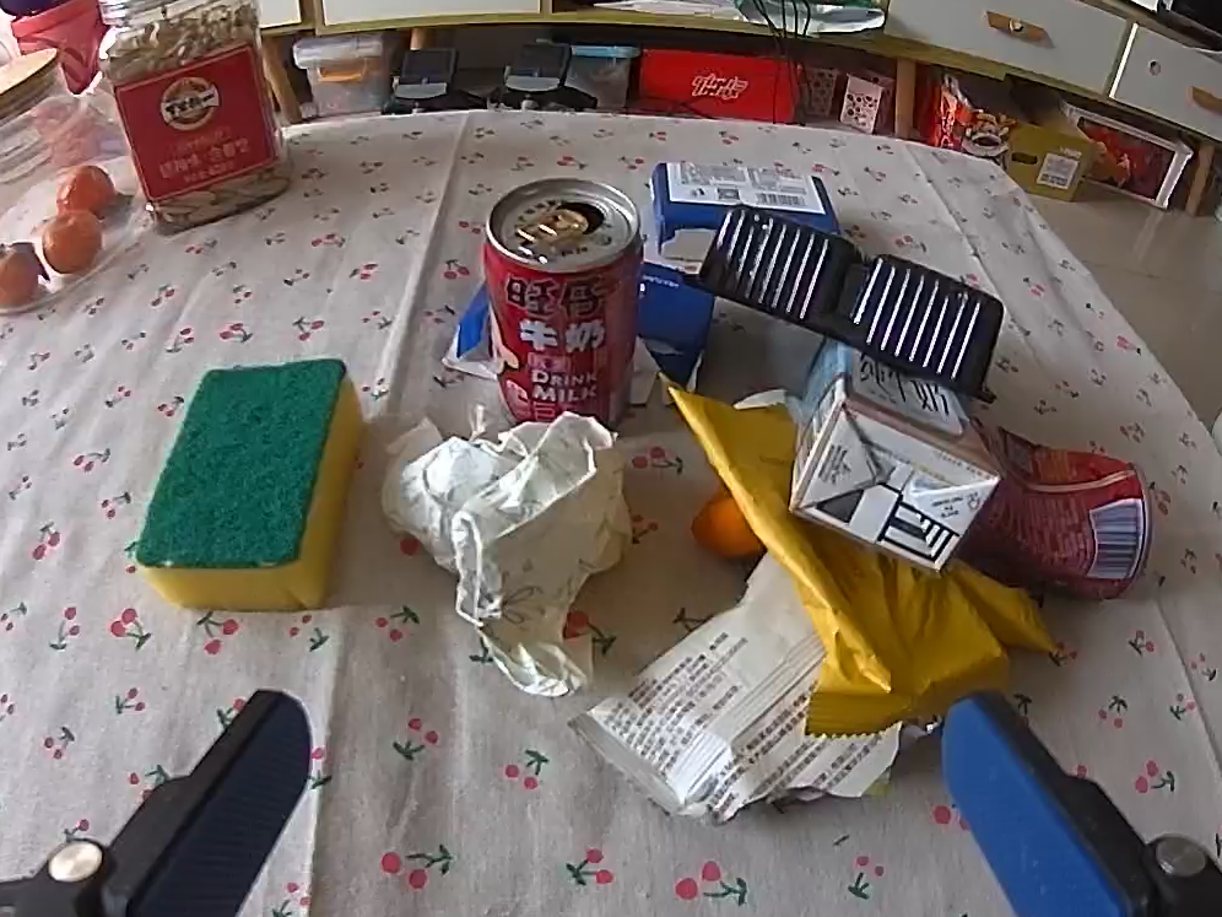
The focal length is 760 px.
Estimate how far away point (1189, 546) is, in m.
0.261
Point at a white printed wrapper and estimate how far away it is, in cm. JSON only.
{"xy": [742, 710], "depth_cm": 19.5}
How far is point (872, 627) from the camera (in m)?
0.191
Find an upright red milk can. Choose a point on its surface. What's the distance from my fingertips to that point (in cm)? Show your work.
Where the fingertips would meet: pixel (621, 682), depth ≈ 13.1 cm
Upright red milk can: pixel (564, 298), depth ≈ 22.1 cm
Forward = object depth − fingertip depth = 22.1 − 13.1 = 9.0 cm
Right of the fingertips ≈ -1.7 cm
Down from the fingertips ≈ -9.1 cm
Total distance = √(forward² + right² + down²) = √(9.0² + (-1.7)² + (-9.1)²) = 12.9 cm
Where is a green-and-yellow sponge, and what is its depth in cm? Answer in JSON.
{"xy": [252, 483], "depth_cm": 21.6}
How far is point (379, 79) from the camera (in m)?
1.106
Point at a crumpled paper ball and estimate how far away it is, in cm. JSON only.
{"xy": [522, 513], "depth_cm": 20.0}
